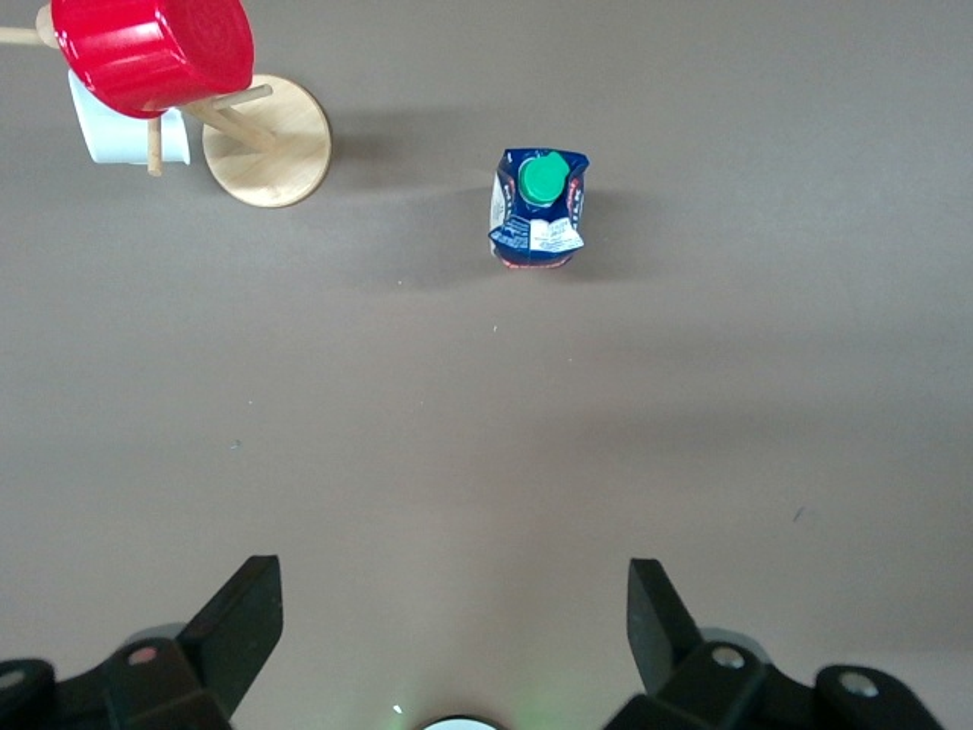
what's the in-plane offset to the red ribbed cup at x=152, y=49 from the tool tip's line
(A) right: 16 cm, up: 21 cm
(B) left: 16 cm, down: 21 cm
(C) right: 16 cm, down: 21 cm
(D) left: 16 cm, up: 21 cm
Answer:
D
Quick check: fingertips to the red ribbed cup at x=152, y=49, along the approach axis, how far?
(A) 7 cm
(B) 57 cm
(C) 14 cm
(D) 29 cm
Answer:
C
